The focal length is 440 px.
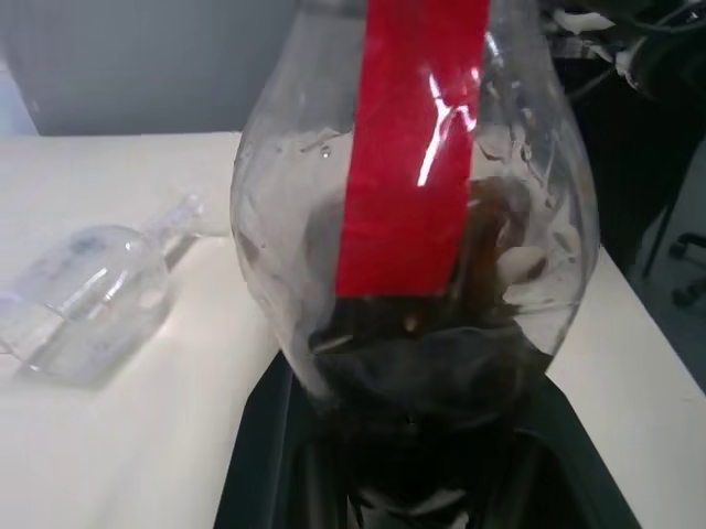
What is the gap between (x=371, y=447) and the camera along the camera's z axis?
0.207 feet

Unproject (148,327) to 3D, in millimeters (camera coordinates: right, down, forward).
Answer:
(-104, 30, 222)

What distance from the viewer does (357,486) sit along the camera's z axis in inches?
2.51

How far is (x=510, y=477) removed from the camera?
2.39 inches

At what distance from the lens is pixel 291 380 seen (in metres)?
0.066

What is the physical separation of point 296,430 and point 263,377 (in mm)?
12

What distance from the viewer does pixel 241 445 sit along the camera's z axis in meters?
0.058

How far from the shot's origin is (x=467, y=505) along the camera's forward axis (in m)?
0.064

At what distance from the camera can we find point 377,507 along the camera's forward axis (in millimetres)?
64

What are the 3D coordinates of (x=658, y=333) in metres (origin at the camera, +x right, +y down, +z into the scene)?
(0.145, 0.031, 0.205)

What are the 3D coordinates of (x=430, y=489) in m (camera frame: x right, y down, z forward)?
(0.011, 0.032, 0.063)

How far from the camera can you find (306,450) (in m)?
0.057

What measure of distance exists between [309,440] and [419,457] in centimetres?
1.6

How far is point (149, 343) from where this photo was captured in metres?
0.215
